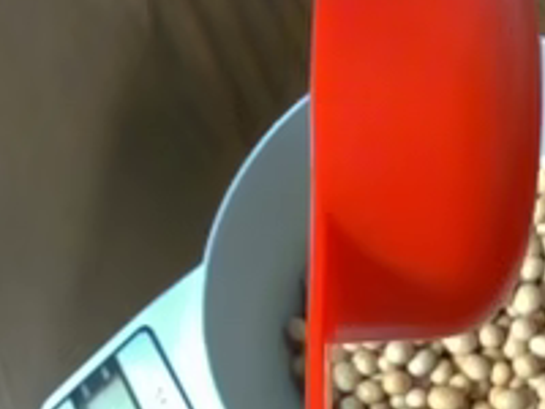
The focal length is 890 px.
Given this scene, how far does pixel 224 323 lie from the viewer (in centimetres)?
22.0

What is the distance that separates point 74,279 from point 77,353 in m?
0.031

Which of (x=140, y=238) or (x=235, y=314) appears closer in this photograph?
(x=235, y=314)

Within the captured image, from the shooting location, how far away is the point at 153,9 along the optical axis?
38.7 centimetres

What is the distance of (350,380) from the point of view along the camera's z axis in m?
0.224

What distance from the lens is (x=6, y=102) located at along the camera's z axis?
1.332 ft

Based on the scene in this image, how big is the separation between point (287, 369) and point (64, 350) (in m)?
0.136

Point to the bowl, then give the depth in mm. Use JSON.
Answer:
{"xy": [241, 268], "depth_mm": 227}

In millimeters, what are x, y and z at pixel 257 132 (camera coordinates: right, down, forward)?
(-5, -26, 338)

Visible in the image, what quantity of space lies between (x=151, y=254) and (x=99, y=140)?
6.2 centimetres

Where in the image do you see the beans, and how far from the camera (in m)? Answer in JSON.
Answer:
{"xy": [543, 366], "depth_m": 0.210}

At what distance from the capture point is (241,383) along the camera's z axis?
0.703 ft

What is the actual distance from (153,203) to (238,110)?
0.048m

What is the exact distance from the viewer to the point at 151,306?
0.991 ft

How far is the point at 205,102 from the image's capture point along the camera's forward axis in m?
0.355

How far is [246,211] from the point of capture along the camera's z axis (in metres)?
0.227

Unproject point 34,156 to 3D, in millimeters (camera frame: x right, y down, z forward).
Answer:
(-101, -19, 385)

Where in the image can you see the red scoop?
(423, 121)
